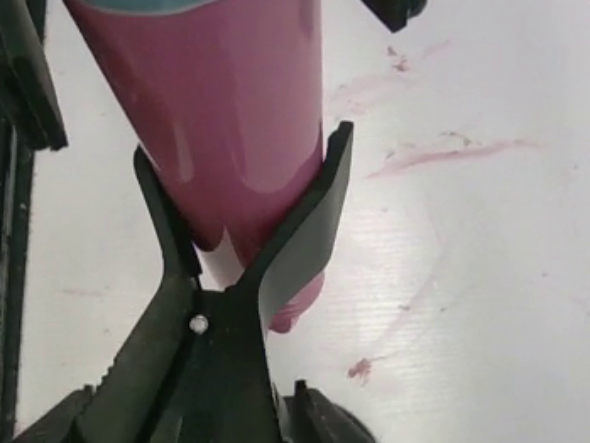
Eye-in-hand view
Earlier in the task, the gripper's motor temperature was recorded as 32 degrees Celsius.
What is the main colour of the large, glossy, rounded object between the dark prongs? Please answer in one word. Pink
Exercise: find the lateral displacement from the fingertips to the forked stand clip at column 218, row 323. 0.5 cm to the right
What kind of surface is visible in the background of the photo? A white surface with smears
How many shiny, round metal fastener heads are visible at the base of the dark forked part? There is one shiny, round metal fastener head visible.
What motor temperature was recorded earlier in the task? 32 degrees Celsius
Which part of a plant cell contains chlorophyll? Chlorophyll is contained in the chloroplasts of a plant cell.
